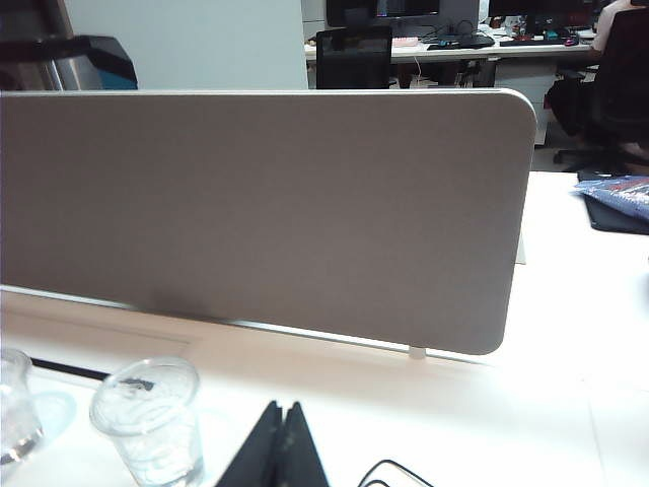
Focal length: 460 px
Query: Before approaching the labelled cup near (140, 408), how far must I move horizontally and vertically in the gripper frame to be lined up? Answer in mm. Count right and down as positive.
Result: -165, 261
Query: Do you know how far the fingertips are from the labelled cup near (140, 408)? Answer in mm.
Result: 373
